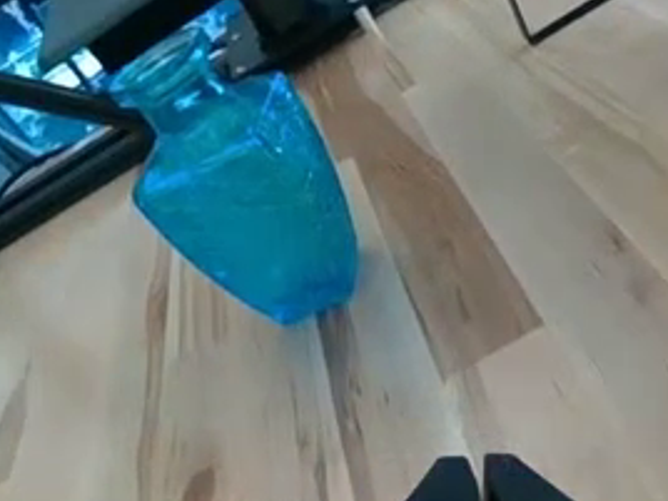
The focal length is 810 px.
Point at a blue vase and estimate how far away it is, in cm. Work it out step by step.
Position in the image: (238, 190)
Edge pixels: (157, 47), (311, 312)
Size in pixels = sqrt((311 - 157)^2 + (312 - 47)^2) = 306 px
True size: about 12.7 cm
Depth = focal length * true size / size in pixels = 810 * 12.7 / 306 = 33.6 cm
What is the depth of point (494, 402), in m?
0.284
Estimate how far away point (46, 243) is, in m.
0.663
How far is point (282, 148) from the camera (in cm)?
33.1
